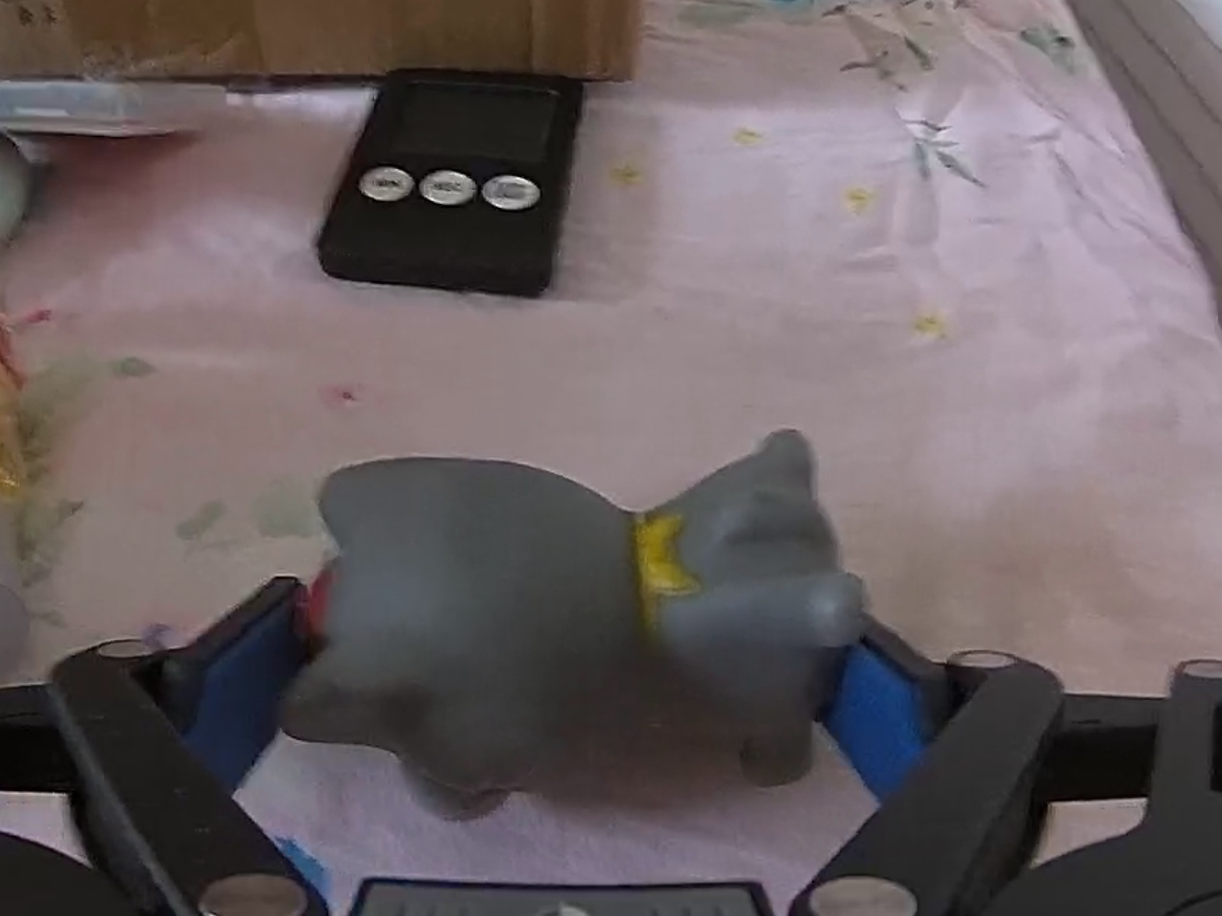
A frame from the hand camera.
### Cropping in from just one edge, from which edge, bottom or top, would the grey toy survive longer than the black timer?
top

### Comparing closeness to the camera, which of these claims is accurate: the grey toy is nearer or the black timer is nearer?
the grey toy is nearer

